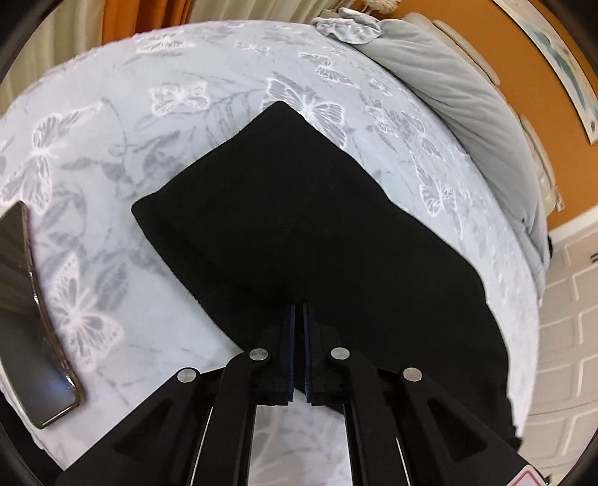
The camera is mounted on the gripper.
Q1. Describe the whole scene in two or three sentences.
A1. A black piece of fabric, which looks like folded clothing, lies on a light bed cover printed with white butterflies and grey leaves. A dark phone is at the left edge, and a bunched grey cloth lies along the far side of the bed near an orange wall. Black gripper fingers come in from the bottom of the view.

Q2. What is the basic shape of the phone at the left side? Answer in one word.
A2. Rectangular

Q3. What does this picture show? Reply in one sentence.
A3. A two-fingered gripper reaches over a folded black piece of clothing or cloth lying on a bed with a pale patterned cover.

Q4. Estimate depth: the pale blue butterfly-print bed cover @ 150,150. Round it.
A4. about 0.15 metres

